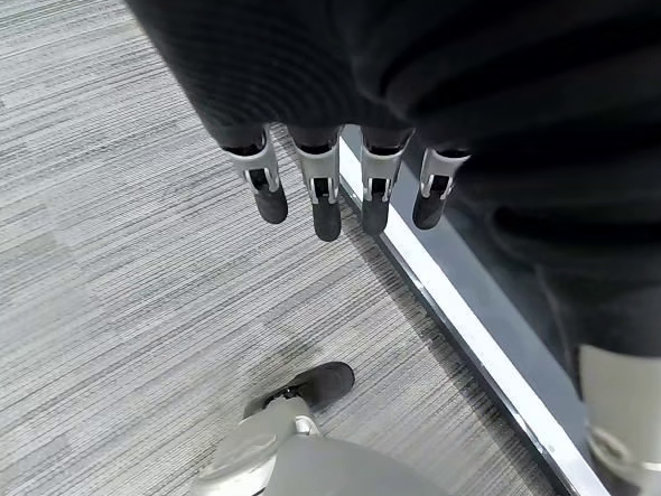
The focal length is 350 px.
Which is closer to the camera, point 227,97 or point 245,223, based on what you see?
point 227,97

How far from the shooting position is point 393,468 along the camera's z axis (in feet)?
0.603

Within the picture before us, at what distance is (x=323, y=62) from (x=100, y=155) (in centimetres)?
65.0

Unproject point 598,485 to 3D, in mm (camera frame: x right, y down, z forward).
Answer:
(314, 278, 376)

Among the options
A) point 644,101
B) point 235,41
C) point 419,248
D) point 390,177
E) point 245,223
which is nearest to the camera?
point 644,101

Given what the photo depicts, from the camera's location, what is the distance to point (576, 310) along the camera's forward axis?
67mm

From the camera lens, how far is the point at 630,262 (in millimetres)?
55

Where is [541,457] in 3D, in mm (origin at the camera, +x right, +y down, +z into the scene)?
(260, 258, 403)

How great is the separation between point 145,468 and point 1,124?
1.893 ft

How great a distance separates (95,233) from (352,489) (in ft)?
1.804

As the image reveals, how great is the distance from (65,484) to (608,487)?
2.005 feet

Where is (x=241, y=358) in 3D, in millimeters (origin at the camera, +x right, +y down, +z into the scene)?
(-132, 165, 518)

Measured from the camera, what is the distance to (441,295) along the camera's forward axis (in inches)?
17.90

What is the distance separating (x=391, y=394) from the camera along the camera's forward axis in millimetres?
517

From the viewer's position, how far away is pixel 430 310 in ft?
1.602

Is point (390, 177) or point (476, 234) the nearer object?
point (390, 177)

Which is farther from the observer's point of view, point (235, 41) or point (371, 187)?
point (371, 187)

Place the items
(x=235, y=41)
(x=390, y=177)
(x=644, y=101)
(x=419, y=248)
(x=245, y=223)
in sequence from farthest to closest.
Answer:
(x=245, y=223)
(x=419, y=248)
(x=390, y=177)
(x=235, y=41)
(x=644, y=101)

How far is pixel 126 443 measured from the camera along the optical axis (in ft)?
1.555

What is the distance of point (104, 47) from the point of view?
66.5cm

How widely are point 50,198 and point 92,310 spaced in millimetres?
189

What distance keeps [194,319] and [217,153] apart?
0.281 meters

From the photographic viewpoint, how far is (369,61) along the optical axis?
6.3 cm
